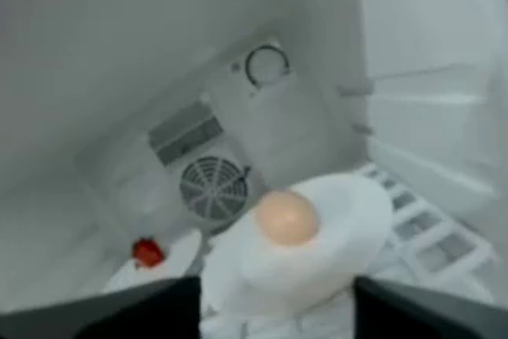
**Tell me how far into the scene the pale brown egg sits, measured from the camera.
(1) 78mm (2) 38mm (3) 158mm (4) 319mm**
3

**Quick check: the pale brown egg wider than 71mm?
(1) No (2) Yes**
1

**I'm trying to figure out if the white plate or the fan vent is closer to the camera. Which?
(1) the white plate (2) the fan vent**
1

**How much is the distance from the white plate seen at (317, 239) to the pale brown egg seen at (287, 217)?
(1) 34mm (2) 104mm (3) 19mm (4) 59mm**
1

